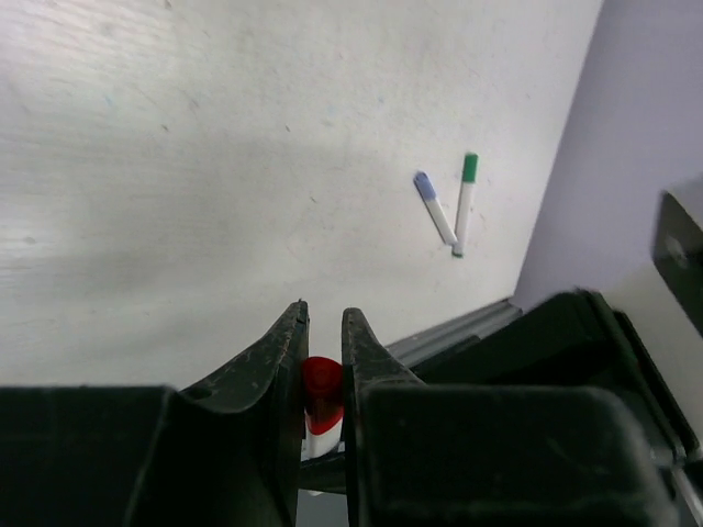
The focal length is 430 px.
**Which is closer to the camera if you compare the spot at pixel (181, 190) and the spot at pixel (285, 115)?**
the spot at pixel (181, 190)

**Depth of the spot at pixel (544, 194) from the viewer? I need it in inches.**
about 29.7 inches

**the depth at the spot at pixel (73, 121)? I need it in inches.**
about 7.2 inches

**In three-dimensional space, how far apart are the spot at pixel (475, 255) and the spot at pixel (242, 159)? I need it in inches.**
about 15.8 inches

